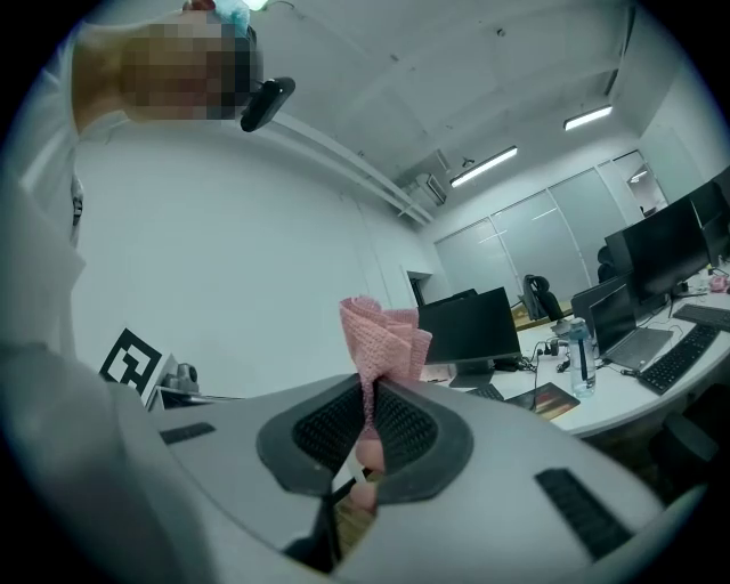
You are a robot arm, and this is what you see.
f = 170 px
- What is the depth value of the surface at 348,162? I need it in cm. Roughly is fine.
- 189 cm
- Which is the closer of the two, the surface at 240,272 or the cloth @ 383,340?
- The cloth @ 383,340
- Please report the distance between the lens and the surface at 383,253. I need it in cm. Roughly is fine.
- 222 cm
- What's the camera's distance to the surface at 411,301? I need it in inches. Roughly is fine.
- 90 in
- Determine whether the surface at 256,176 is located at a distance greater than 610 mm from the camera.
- Yes
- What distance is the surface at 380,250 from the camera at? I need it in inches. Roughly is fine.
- 86 in
